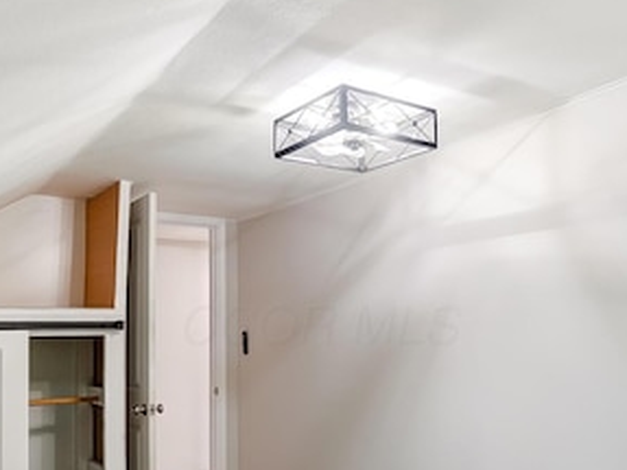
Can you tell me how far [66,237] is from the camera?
395 centimetres

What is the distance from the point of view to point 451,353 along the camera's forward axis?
2870mm

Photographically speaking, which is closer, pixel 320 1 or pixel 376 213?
pixel 320 1

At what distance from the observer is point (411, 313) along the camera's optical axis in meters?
3.11

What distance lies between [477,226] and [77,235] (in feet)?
8.07

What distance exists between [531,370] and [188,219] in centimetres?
268

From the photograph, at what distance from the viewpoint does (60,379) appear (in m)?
3.76

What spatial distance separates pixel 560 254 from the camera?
2.47 metres

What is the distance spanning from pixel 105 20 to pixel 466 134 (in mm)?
1975

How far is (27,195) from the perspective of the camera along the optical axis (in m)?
3.78

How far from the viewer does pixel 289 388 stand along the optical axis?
3.94 m

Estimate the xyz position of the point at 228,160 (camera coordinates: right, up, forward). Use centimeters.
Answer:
(-42, 35, 322)

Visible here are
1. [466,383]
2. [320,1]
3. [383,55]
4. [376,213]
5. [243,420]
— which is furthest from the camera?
[243,420]

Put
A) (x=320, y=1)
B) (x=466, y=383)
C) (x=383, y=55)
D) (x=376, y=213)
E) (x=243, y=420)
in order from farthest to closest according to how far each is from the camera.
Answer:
1. (x=243, y=420)
2. (x=376, y=213)
3. (x=466, y=383)
4. (x=383, y=55)
5. (x=320, y=1)

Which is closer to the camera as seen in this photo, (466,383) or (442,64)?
(442,64)

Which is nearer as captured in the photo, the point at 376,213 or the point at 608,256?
the point at 608,256

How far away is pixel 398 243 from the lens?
325 centimetres

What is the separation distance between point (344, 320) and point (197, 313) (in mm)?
2001

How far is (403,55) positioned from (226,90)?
65cm

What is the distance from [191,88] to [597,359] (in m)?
1.76

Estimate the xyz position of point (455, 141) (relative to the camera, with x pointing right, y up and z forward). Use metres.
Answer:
(0.65, 0.41, 2.97)

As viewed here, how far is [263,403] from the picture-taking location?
4.16 meters

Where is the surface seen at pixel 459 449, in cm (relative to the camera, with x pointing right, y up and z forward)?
(66, -97, 277)
